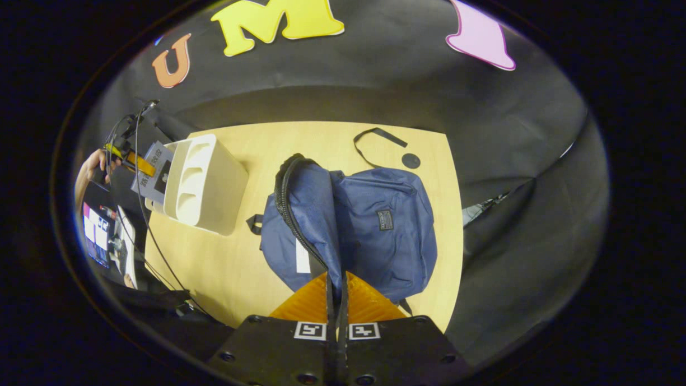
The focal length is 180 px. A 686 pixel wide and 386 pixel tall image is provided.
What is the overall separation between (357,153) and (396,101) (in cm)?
21.0

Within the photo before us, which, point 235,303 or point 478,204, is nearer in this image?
point 235,303

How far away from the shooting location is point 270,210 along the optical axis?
1.417ft

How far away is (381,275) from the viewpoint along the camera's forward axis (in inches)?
13.12

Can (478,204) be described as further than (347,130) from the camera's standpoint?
Yes

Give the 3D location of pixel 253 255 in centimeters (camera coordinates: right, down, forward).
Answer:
(-23.5, 18.4, 40.5)

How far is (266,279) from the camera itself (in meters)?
0.375

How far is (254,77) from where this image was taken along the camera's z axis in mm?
375

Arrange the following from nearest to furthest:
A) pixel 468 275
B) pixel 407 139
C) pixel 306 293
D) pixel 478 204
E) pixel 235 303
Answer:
pixel 306 293, pixel 235 303, pixel 407 139, pixel 468 275, pixel 478 204

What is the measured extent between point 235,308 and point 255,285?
0.409ft

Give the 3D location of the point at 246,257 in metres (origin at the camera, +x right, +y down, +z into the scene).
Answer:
(-0.259, 0.194, 0.402)

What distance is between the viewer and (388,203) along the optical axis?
0.399 meters

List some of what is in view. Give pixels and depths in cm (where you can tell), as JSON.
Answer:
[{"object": "blue schoolbag", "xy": [390, 226], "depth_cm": 37.7}, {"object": "lit screen", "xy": [96, 232]}, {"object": "loose black strap", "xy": [392, 138], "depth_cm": 53.3}, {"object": "wooden table", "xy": [233, 271], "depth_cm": 38.5}, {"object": "bookshelf", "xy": [205, 185], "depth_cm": 31.1}]

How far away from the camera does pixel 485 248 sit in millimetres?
688

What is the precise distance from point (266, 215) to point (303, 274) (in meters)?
0.191

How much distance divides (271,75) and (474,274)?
1282mm

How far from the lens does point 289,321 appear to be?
6.2 centimetres

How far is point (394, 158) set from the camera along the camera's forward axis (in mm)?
501
